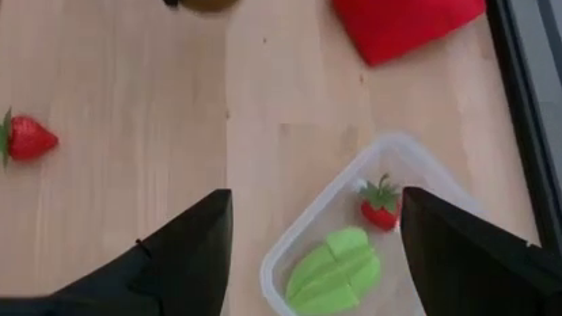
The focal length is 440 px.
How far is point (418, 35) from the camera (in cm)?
42.9
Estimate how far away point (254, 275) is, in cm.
34.3
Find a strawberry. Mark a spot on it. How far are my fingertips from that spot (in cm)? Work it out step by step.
Where the fingertips would meet: pixel (315, 206), depth: about 10.9 cm
Strawberry: pixel (16, 137), depth: about 30.5 cm
Forward = object depth - fingertip depth = 30.5 - 10.9 = 19.6 cm
Right of the fingertips: about -19.0 cm
Down from the fingertips: about -1.4 cm
Distance = sqrt(forward^2 + right^2 + down^2) = sqrt(19.6^2 + (-19.0)^2 + (-1.4)^2) = 27.3 cm
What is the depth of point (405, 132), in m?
0.422
